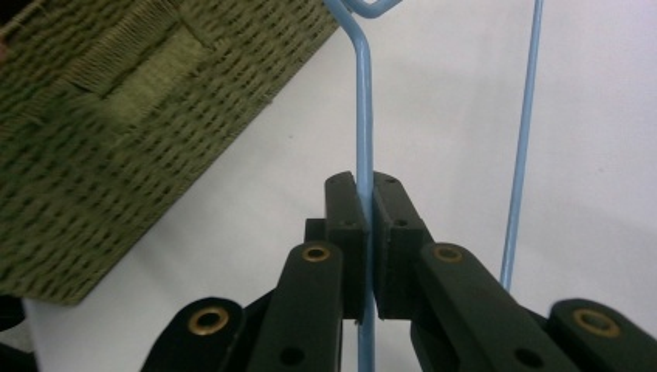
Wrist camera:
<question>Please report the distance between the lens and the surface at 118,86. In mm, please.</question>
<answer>About 231 mm from the camera.</answer>
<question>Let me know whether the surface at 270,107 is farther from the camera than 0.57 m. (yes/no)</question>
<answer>no</answer>
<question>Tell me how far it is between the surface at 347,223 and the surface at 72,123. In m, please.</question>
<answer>0.231 m or so.</answer>
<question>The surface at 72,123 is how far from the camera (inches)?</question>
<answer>It's 8.8 in away.</answer>
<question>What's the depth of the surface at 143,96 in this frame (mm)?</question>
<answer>It's 243 mm away.</answer>
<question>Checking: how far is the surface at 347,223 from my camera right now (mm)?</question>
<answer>82 mm, roughly.</answer>
